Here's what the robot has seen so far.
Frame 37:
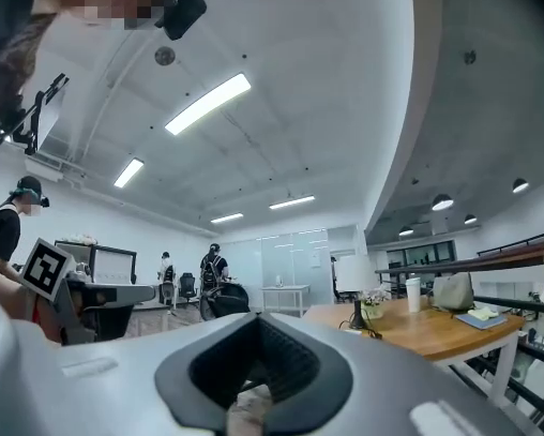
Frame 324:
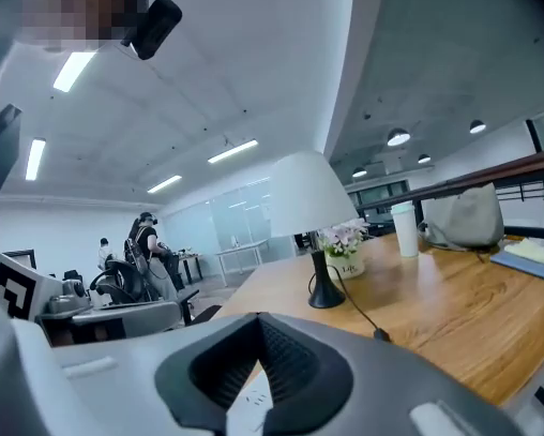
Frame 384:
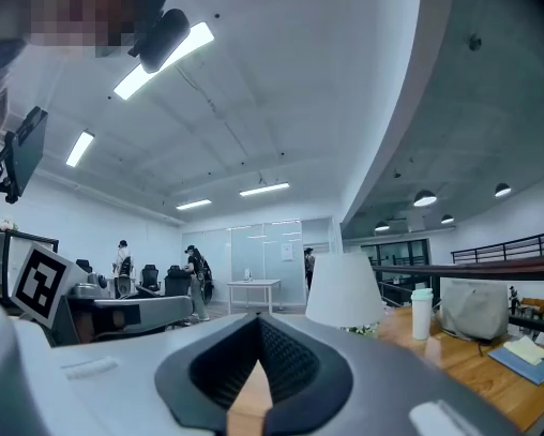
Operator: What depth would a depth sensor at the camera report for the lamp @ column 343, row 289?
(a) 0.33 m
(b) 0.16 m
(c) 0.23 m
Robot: a
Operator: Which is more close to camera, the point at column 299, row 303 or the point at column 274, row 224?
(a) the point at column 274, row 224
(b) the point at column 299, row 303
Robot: b
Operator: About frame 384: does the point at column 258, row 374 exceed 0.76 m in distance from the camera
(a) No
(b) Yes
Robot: a
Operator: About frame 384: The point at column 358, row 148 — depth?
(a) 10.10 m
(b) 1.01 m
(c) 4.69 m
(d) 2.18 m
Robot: d
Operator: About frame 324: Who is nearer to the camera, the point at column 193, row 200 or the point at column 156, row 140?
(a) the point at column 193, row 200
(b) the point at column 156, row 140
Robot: b
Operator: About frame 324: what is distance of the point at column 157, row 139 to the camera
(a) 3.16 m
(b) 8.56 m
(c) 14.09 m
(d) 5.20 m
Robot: a
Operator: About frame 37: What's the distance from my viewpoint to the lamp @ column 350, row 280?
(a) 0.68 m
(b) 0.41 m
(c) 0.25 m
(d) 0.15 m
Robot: a
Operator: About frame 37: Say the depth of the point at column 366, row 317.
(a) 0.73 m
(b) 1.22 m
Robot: a
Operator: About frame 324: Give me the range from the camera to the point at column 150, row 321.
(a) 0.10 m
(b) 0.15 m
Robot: a
